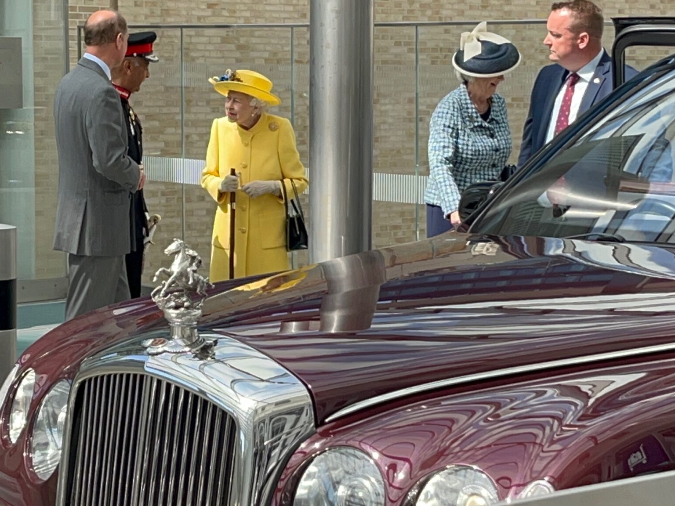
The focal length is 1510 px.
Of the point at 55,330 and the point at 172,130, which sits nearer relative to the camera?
the point at 55,330

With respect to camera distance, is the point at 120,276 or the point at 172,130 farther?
the point at 172,130

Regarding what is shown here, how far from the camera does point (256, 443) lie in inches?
114

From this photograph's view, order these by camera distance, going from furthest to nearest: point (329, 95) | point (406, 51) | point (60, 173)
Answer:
point (406, 51)
point (60, 173)
point (329, 95)

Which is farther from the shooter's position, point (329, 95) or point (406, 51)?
point (406, 51)

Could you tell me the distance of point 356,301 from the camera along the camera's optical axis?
139 inches

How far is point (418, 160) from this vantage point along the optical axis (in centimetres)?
1190

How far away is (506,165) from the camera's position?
8.05 meters

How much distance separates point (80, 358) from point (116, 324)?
19 cm

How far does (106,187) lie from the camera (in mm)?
7492

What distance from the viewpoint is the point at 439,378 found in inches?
116

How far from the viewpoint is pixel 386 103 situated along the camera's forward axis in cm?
1216

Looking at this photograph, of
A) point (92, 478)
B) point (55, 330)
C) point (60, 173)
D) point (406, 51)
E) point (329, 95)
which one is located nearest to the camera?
point (92, 478)

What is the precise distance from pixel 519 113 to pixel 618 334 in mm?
8293

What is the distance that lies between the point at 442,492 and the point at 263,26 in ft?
34.9

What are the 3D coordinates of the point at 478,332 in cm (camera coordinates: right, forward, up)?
(29, 315, -16)

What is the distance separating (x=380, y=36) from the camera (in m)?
12.3

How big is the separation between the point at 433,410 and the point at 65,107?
4913mm

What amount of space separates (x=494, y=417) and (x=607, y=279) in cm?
86

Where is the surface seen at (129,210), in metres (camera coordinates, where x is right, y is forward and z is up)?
(-1.07, 7.72, 0.22)

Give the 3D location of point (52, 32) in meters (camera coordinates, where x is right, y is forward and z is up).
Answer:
(-2.45, 12.87, 1.89)

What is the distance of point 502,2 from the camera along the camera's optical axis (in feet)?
60.0

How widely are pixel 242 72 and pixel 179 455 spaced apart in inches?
228
